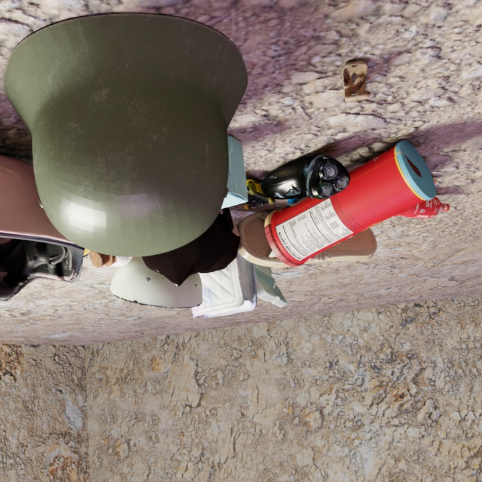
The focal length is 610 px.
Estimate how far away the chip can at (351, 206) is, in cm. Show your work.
Edges: (270, 245), (426, 164)
Physical size parallel to the image plane: about 23.4 cm
Size in the image = sqrt((426 - 270)^2 + (245 - 164)^2) = 176 px
Depth = focal length * physical size / size in the image = 610 * 23.4 / 176 = 81.1 cm
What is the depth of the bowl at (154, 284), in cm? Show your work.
Edges: (114, 273), (202, 297)
Physical size parallel to the image plane: about 15.0 cm
Size in the image = sqrt((202 - 114)^2 + (297 - 273)^2) = 91 px
Depth = focal length * physical size / size in the image = 610 * 15.0 / 91 = 100.5 cm
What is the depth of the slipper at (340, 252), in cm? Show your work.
Edges: (237, 228), (375, 251)
Physical size parallel to the image plane: about 23.4 cm
Size in the image = sqrt((375 - 237)^2 + (251 - 228)^2) = 140 px
Depth = focal length * physical size / size in the image = 610 * 23.4 / 140 = 102.0 cm
